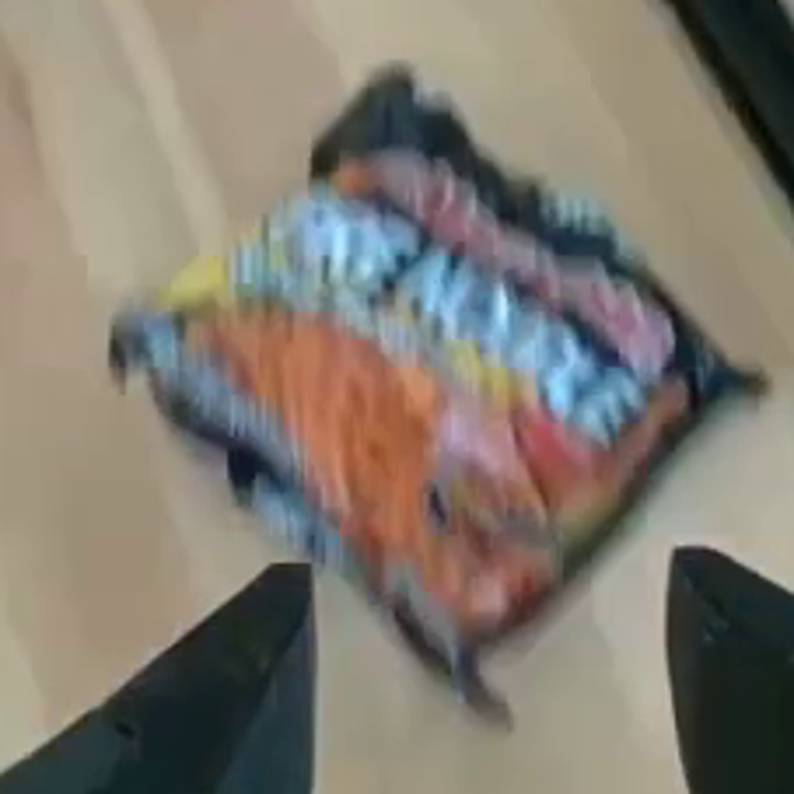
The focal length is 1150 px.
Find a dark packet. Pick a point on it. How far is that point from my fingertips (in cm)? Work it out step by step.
Where the fingertips would meet: pixel (469, 633), depth ≈ 10.9 cm
Dark packet: pixel (435, 390), depth ≈ 27.6 cm
Ahead = object depth - fingertip depth = 27.6 - 10.9 = 16.7 cm
Right of the fingertips ≈ 0.8 cm
Down from the fingertips ≈ -3.0 cm
Total distance = sqrt(ahead^2 + right^2 + down^2) = sqrt(16.7^2 + 0.8^2 + (-3.0)^2) = 17.0 cm
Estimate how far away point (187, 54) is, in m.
0.34
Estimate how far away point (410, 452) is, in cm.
27.2
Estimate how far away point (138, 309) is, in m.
0.31
